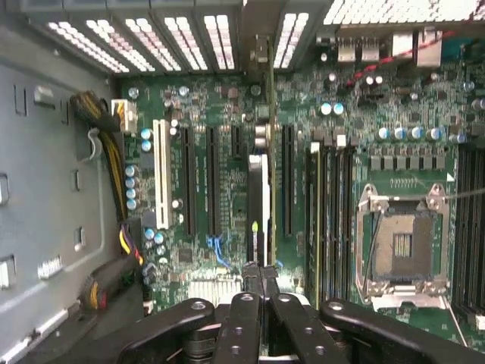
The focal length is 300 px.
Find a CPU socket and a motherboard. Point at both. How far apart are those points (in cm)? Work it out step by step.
CPU socket: pixel (402, 243), depth: about 24.6 cm
Motherboard: pixel (364, 212), depth: about 24.5 cm
Offset across the image: about 4.1 cm
Depth offset = 24.6 - 24.5 = 0.1 cm
Total distance = sqrt(offset across the image^2 + depth offset^2) = sqrt(4.1^2 + 0.1^2) = 4.1 cm
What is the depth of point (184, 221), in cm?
24.9
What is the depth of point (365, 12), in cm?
18.7
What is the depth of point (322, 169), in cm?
24.1
